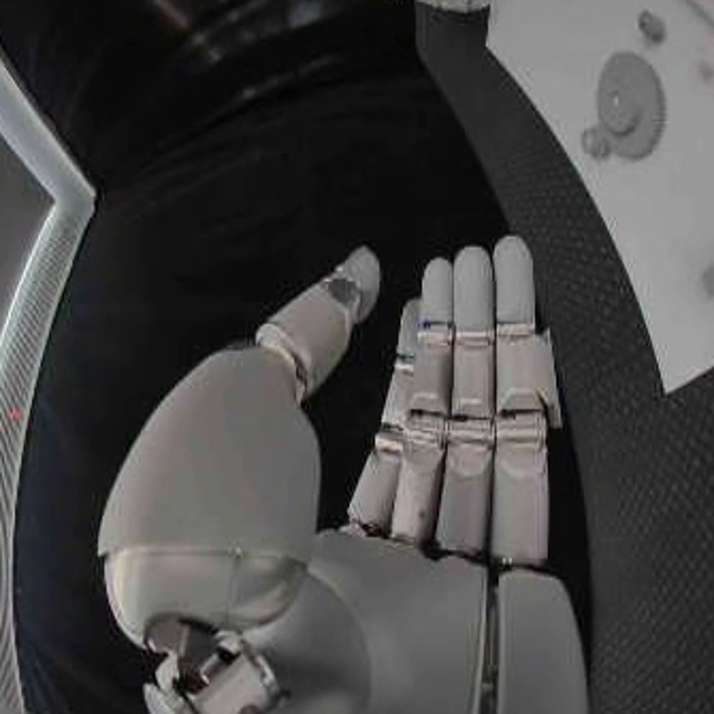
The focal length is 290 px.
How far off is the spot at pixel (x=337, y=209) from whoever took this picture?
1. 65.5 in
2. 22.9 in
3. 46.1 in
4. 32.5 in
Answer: 4
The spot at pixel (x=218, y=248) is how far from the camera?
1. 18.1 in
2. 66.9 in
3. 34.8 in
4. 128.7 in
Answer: 3
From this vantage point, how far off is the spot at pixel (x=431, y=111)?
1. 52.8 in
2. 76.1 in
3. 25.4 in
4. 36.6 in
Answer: 4
